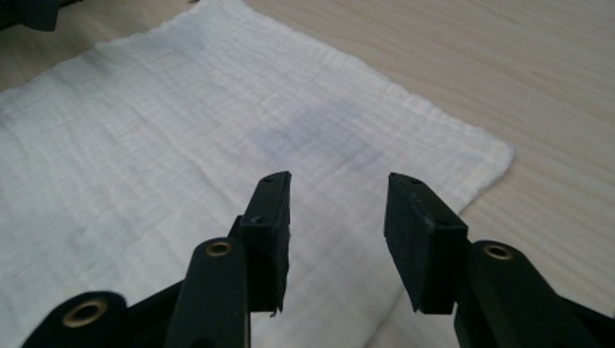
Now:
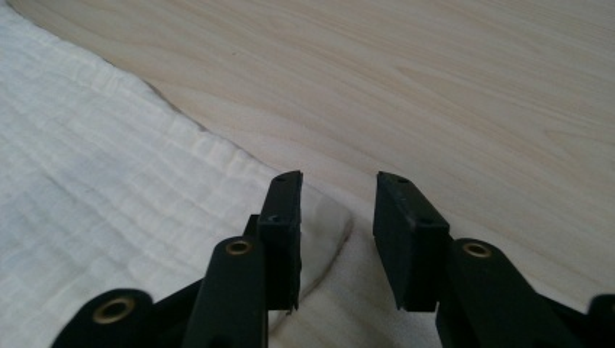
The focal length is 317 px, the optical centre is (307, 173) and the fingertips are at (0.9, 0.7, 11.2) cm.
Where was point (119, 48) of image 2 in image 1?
[334, 39]
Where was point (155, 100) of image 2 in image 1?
[373, 73]
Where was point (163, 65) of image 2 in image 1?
[366, 52]
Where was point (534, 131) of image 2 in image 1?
out of view
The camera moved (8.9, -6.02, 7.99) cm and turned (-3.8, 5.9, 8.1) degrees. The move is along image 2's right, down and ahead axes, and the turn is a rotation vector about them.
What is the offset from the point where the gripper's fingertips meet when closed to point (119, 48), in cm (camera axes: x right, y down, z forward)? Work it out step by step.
Match in image 1: (334, 39)
Lens distortion: small
With the camera's turn undone = (334, 39) rotated by (3.8, -5.9, -8.1) degrees = (280, 13)
Parallax in x = 280 - 119 = 161 px
Pixels from centre = 280 - 307 = -27 px
Depth = (focal length * move right - pixels from centre * move ahead) / parallax = (317 * 8.9 - (-27) * 7.99) / 161 = (2821.3 - (-215.73)) / 161 = 3037.03 / 161 = 18.9 cm
Right of the camera ≈ -11.3 cm
Down from the camera ≈ -7.6 cm
From the fingertips = (right, down, depth) - fingertips = (-11.3, -7.6, 18.9) - (0.9, 0.7, 11.2) = (-12.2, -8.3, 7.7) cm
Is that point where the fingertips would close? no
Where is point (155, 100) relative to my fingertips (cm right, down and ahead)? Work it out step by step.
Match in image 1: (373, 73)
Lens distortion: small
With the camera's turn undone = (373, 73) rotated by (3.8, -5.9, -8.1) degrees = (325, 45)
Parallax in x = 325 - 155 = 170 px
Pixels from centre = 325 - 307 = 18 px
Depth = (focal length * move right - pixels from centre * move ahead) / parallax = (317 * 8.9 - 18 * 7.99) / 170 = (2821.3 - 143.82) / 170 = 2677.48 / 170 = 15.7 cm
Right of the camera = (x - centre x) * depth / focal length = (155 - 307) * 15.7 / 317 = -7.5 cm
Down from the camera = (y - centre y) * depth / focal length = (100 - 173) * 15.7 / 317 = -3.6 cm
From the fingertips = (right, down, depth) - fingertips = (-7.5, -3.6, 15.7) - (0.9, 0.7, 11.2) = (-8.4, -4.3, 4.5) cm
Is that point where the fingertips would close? no
